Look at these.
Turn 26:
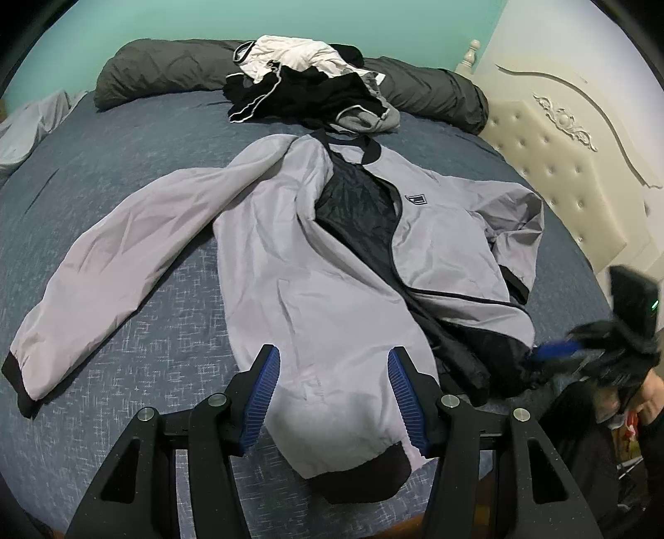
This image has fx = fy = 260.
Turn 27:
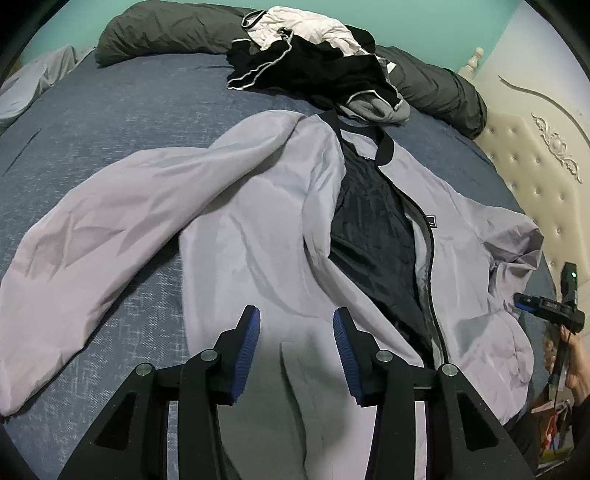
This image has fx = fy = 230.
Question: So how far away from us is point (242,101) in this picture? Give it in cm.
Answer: 36.7

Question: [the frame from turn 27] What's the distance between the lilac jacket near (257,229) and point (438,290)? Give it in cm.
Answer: 24.2

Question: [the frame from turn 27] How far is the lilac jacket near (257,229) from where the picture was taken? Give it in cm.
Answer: 21.1

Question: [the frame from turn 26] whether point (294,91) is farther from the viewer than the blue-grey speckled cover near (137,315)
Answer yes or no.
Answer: Yes

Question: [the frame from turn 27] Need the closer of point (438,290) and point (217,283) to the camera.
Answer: point (217,283)

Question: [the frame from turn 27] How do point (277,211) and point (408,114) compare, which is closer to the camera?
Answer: point (277,211)

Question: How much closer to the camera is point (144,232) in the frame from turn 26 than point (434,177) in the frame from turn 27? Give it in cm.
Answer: 17.9

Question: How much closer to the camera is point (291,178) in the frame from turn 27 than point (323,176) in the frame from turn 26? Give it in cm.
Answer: 12.0

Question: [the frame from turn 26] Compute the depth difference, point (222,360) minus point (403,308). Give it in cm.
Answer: -5.7

